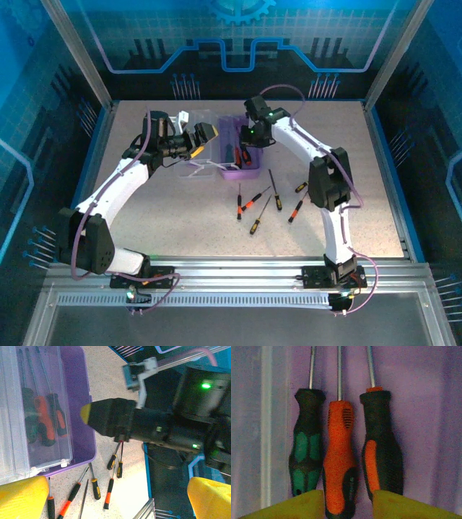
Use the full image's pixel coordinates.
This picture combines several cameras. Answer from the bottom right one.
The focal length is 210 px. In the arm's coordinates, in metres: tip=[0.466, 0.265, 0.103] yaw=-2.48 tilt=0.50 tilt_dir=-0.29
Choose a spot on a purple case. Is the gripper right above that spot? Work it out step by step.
Purple case: at (425, 373)
Spot straight below the gripper: (374, 465)
Gap right in the image ~ 0.037 m
Gap up in the image ~ 0.070 m
Image right, in the arm's axes = (cos(yaw), sin(yaw)) = (cos(-2.48), sin(-2.48)) = (-0.789, -0.614)
Image up, in the arm's axes = (-sin(yaw), cos(yaw)) = (0.614, -0.789)
Move = gap right * image right + gap up * image up = 0.037 * (-0.789, -0.614) + 0.070 * (0.614, -0.789) = (0.014, -0.078) m
Goal = tip + move = (0.466, 0.265) + (0.014, -0.078) = (0.480, 0.187) m
Length of the move = sqrt(0.014**2 + (-0.078)**2) = 0.079 m
Lined up (within 0.02 m)? 0.079 >= 0.02, so no
